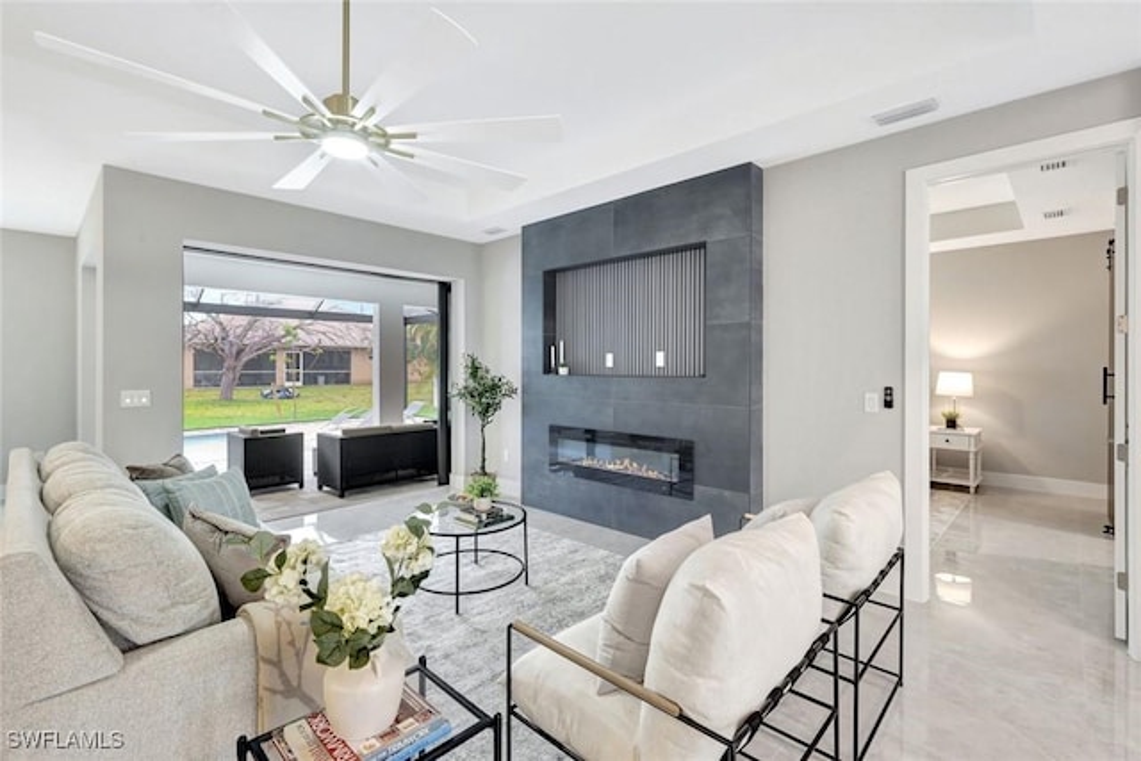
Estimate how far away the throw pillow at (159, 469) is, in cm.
282.8
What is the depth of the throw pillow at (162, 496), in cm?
237.3
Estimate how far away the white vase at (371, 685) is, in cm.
124.2
